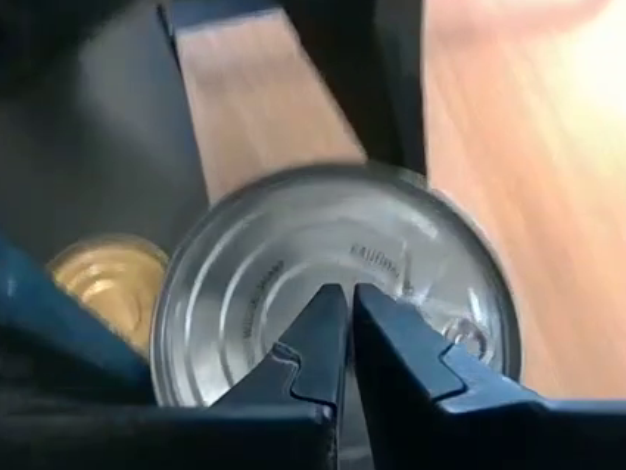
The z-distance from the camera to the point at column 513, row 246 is 15.8 cm.
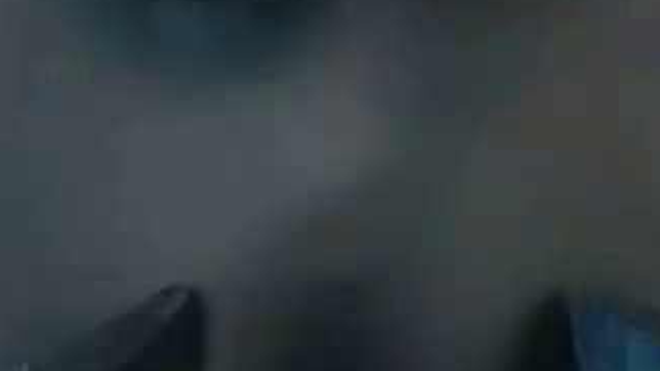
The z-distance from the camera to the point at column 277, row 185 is 12.3 cm.
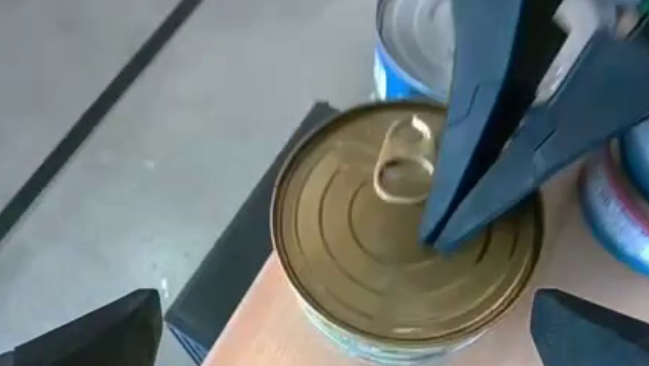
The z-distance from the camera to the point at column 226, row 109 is 142.4 cm.
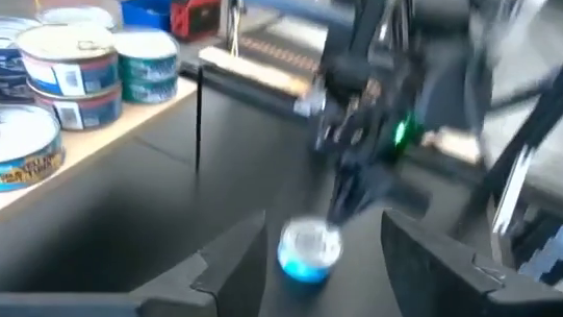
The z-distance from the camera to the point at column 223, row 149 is 62.2 cm.
